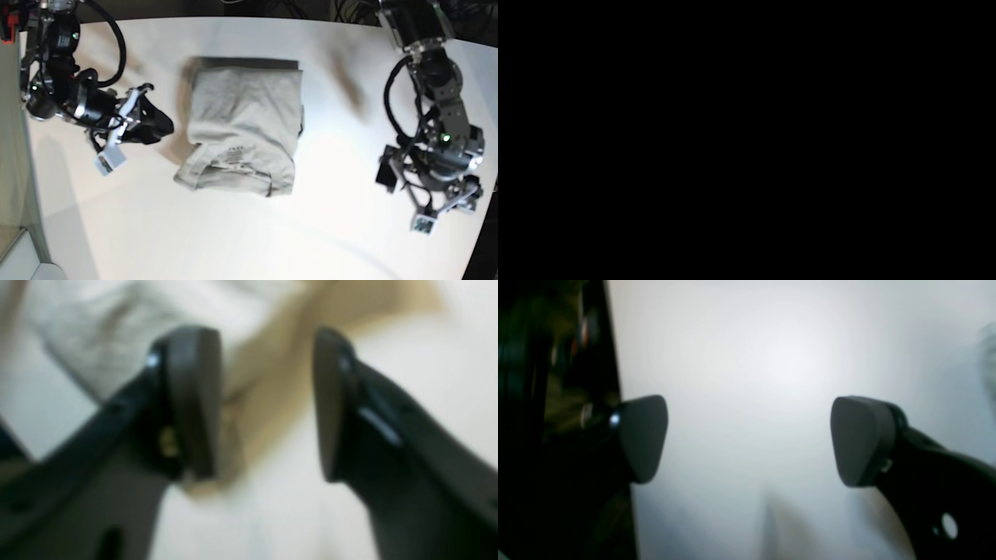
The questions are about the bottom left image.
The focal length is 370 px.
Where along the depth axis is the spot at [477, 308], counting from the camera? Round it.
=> approx. 18 cm
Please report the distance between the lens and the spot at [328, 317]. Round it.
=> approx. 21 cm
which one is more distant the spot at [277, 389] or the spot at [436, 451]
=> the spot at [277, 389]
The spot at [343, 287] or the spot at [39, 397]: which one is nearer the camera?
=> the spot at [343, 287]
